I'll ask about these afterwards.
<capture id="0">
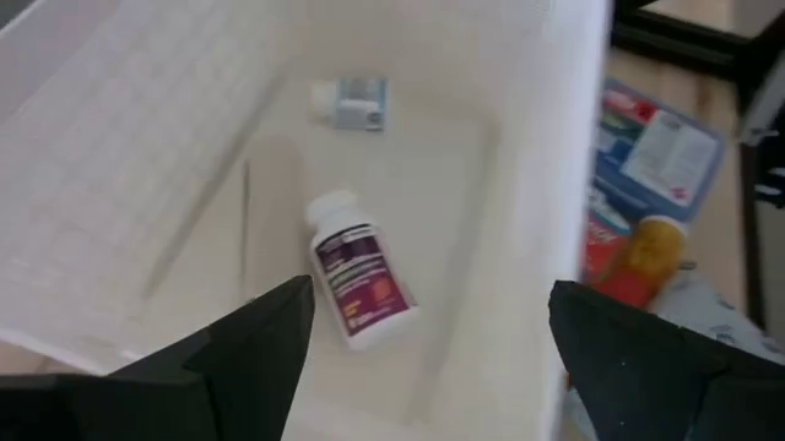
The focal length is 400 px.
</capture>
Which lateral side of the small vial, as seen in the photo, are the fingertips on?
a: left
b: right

b

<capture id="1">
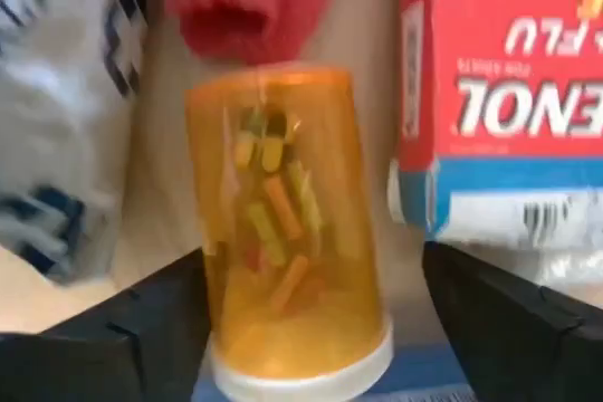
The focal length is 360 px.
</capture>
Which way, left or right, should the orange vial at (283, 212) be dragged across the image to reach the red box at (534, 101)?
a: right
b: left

a

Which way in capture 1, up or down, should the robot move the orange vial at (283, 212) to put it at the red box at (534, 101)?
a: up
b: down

a

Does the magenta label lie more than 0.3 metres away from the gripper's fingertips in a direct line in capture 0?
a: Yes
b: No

b

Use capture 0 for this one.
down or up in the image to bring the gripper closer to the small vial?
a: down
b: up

b

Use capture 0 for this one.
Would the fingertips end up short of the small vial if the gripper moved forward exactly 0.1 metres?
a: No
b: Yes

b

